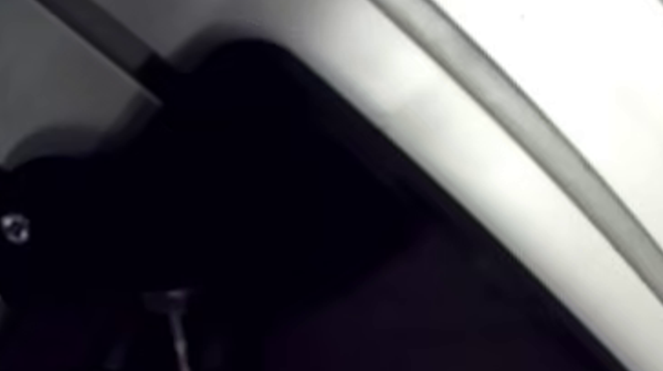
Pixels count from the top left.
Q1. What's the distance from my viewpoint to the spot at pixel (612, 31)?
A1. Maybe 0.152 m.

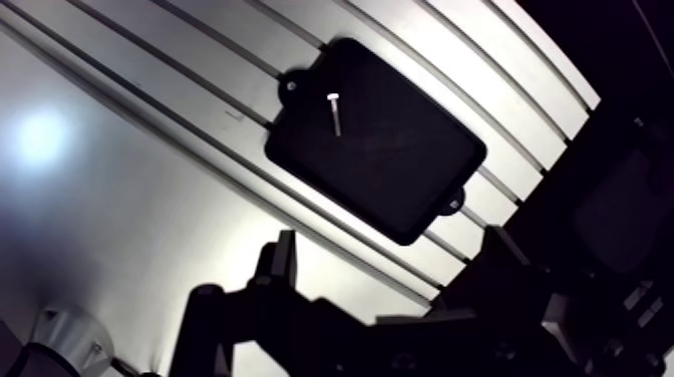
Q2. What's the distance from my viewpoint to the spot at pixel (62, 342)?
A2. Maybe 0.436 m.

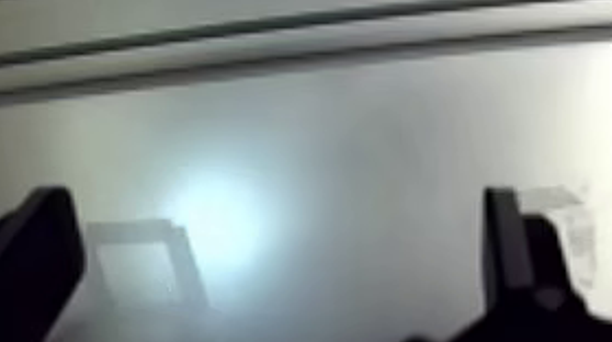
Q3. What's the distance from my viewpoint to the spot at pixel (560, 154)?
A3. Maybe 0.560 m.

